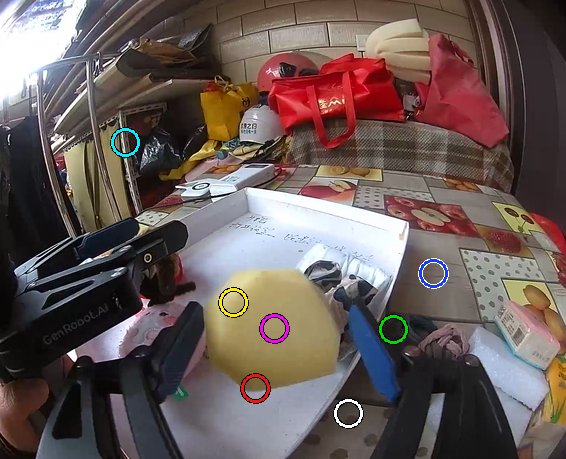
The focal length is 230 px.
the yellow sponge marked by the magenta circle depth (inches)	4
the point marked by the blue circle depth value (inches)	8
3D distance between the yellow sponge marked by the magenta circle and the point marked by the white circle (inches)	3
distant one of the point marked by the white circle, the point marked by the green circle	point marked by the green circle
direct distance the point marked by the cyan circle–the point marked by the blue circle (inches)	45
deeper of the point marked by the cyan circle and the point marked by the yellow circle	point marked by the cyan circle
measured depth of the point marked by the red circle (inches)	4
